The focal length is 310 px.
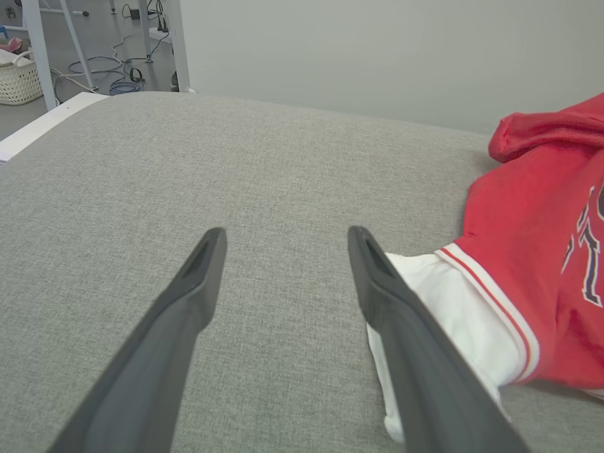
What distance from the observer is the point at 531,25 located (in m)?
0.496

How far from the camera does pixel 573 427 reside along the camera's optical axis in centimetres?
17.6

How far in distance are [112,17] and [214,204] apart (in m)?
2.438

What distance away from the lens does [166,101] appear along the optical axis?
0.391 m

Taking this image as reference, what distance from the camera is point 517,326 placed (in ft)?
0.556

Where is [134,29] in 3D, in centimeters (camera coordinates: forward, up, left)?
(174.0, 121.2, 102.7)

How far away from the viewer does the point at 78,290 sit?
7.41 inches

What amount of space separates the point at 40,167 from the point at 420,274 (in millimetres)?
352

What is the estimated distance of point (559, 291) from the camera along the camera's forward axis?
0.663 feet

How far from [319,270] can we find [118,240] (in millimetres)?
150

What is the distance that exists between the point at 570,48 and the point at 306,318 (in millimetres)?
641

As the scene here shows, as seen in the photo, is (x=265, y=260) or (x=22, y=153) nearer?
(x=265, y=260)

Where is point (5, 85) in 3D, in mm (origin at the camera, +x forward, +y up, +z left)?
(916, 481, 1012)

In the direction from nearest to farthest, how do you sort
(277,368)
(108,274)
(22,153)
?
(277,368), (108,274), (22,153)

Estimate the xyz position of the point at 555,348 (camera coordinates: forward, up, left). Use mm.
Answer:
(183, -69, -144)

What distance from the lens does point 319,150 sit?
0.325m

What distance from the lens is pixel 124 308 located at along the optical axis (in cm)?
18.5

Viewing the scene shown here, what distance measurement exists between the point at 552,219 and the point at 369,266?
0.219 metres

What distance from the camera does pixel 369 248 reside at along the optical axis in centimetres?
9.5

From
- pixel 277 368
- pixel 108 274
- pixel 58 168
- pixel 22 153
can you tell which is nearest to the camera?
pixel 277 368

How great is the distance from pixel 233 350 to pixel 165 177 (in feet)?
0.562

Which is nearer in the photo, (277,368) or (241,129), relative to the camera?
(277,368)

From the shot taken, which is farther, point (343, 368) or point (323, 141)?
point (323, 141)
